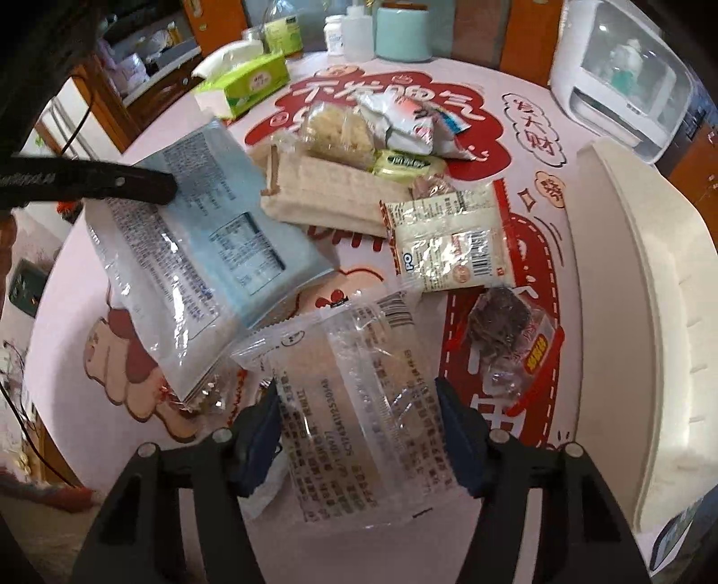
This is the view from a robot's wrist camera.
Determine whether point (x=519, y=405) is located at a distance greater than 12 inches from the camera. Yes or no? No
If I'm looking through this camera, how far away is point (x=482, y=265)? 5.8 inches
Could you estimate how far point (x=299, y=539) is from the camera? 5.2 inches
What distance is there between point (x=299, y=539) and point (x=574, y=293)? 11.1 inches
